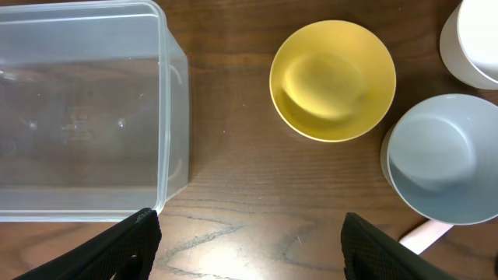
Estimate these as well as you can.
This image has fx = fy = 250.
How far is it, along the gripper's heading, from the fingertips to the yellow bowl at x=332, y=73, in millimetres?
I'd say 220 mm.
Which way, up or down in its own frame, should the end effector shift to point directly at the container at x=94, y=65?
The gripper should go up.
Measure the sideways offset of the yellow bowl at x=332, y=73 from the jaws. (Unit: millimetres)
96 mm right or so.
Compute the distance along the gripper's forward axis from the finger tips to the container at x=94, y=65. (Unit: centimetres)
25.1 cm.
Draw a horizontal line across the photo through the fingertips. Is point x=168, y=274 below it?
Yes.
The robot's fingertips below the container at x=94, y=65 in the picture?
Yes.
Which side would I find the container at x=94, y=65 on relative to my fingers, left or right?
Hmm, left.
